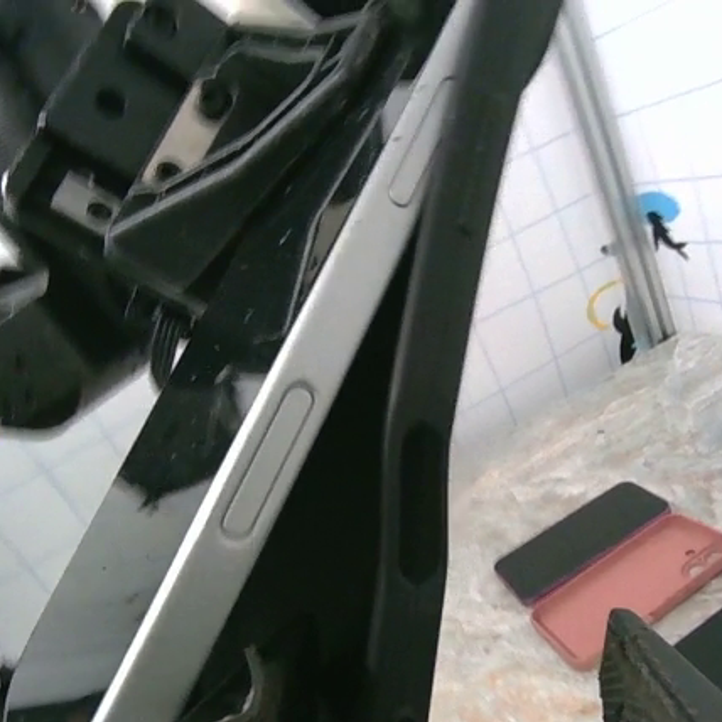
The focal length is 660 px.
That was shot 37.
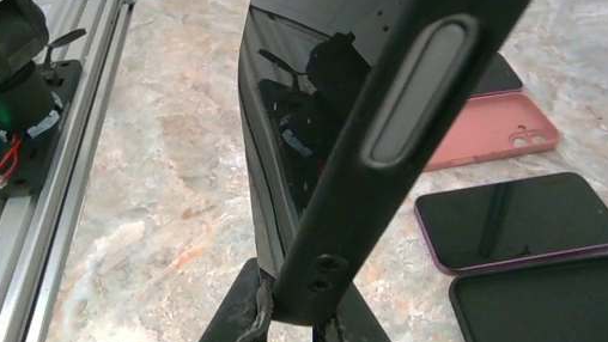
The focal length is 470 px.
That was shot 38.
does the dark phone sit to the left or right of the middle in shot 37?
Right

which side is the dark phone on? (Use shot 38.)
Right

